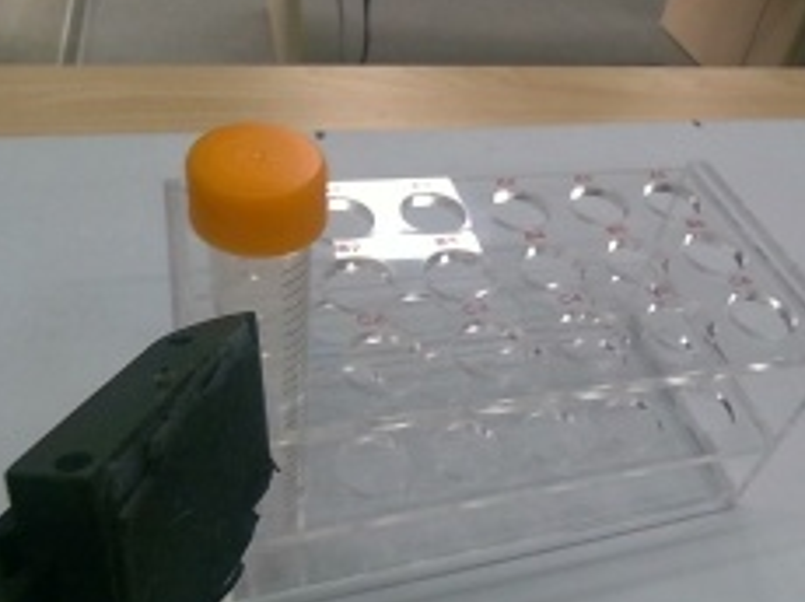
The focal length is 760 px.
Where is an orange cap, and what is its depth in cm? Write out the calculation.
Pixel: (257, 166)
Edge pixels: (190, 189), (323, 189)
Span in pixels = 323 - 190 = 133 px
Real span ~ 1.9 cm
Distance = focal length * real span / span in pixels = 760 * 1.9 / 133 = 10.9 cm
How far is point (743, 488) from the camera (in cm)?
22.9
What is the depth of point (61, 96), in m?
0.364
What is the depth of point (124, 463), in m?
0.064
